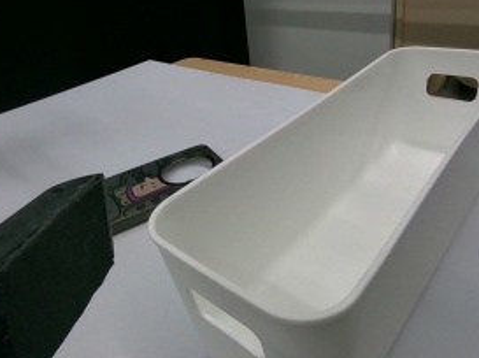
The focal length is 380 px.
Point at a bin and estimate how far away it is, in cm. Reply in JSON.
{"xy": [346, 214], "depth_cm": 29.1}
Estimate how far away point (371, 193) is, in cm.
31.0
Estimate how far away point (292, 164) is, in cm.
24.5
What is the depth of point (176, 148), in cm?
42.7
